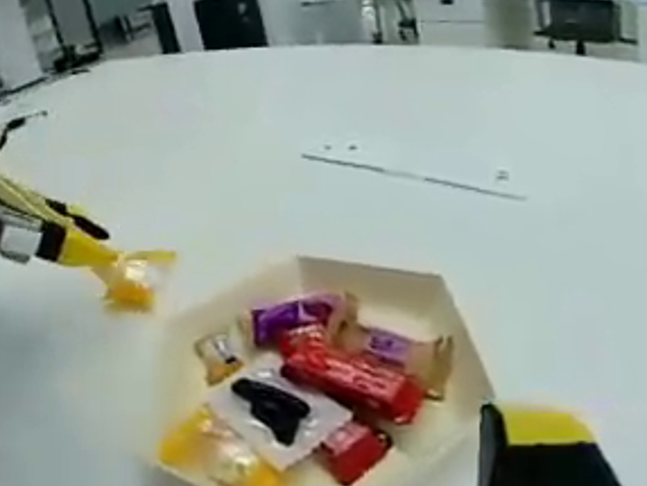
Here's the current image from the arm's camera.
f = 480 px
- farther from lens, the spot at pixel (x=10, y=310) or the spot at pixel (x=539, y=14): the spot at pixel (x=539, y=14)
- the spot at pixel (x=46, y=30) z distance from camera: 4783 mm
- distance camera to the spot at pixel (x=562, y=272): 355 mm
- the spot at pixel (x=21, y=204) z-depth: 327 mm
